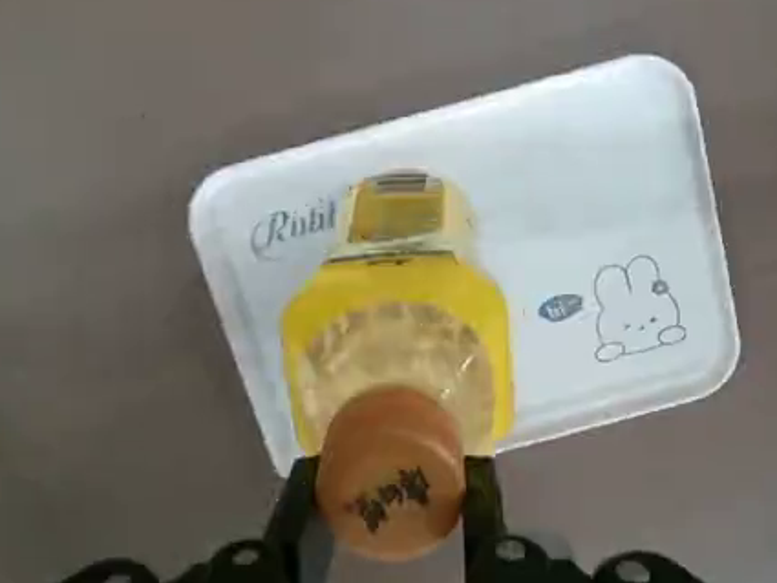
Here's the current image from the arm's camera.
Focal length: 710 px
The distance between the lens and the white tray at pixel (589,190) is 43.1cm.
